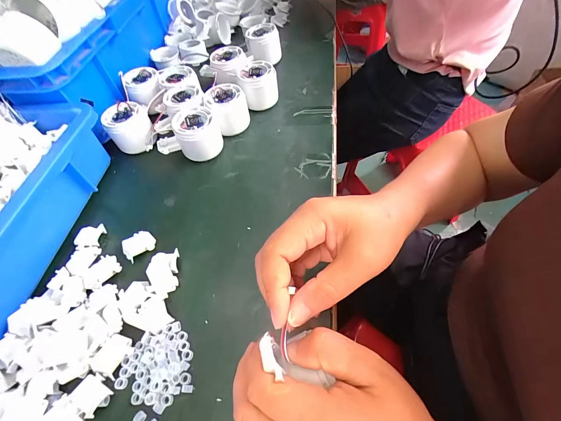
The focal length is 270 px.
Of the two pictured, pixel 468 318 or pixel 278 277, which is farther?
pixel 468 318

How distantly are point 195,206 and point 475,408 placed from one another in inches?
14.22

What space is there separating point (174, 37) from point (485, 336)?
68.3 cm

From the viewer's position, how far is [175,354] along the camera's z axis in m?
0.242

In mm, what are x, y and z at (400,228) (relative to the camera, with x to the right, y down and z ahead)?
(87, 13, 198)

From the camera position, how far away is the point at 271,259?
0.171m

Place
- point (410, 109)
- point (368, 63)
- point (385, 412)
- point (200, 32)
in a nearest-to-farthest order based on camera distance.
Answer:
point (385, 412) → point (200, 32) → point (410, 109) → point (368, 63)

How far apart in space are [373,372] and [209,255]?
19.5 cm

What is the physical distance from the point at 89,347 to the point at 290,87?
434 mm

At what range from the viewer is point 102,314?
0.834 feet

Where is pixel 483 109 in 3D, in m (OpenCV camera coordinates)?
(0.624, -0.312, 0.842)

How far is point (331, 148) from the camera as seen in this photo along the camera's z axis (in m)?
0.369

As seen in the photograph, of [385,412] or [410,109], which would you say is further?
[410,109]

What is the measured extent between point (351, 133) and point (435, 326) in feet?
1.779

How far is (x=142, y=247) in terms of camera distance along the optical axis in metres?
0.302

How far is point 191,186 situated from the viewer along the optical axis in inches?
13.66

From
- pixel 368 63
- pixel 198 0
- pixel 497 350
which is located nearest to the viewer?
pixel 497 350

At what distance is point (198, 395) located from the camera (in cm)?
22.7

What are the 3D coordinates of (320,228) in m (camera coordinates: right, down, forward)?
(0.026, 0.012, 0.178)

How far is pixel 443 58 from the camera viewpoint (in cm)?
58.0

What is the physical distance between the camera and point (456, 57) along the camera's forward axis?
58.2 centimetres

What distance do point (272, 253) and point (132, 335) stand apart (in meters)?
0.181

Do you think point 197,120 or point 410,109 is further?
point 410,109
